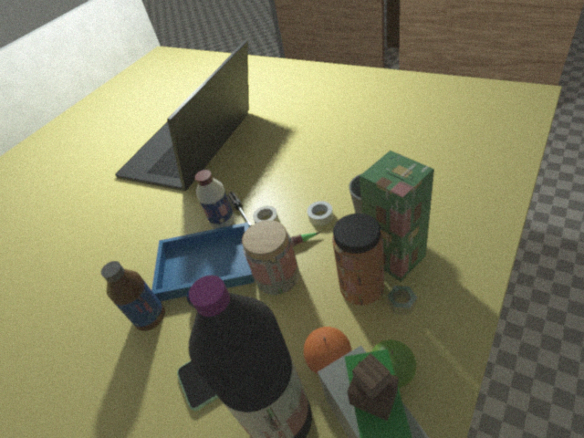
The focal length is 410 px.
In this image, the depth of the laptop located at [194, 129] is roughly 862 mm.
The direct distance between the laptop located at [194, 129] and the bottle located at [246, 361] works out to 613 mm.
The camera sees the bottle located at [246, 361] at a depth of 360 mm.
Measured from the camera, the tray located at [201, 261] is 772 mm away.
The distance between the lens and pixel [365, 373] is 371 mm.
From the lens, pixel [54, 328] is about 728 mm away.
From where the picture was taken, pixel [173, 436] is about 567 mm away.
